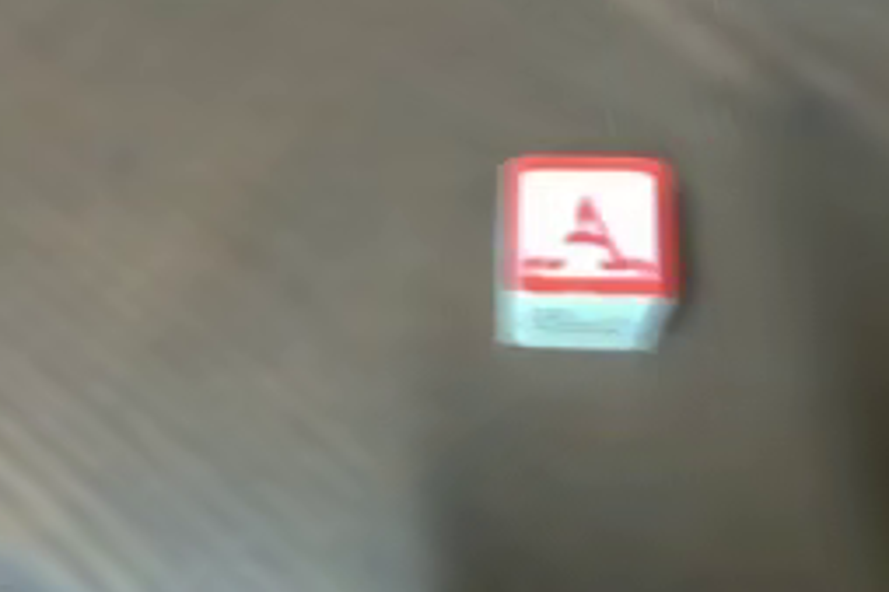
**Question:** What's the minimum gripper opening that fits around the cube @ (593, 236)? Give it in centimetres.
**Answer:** roughly 3.4cm

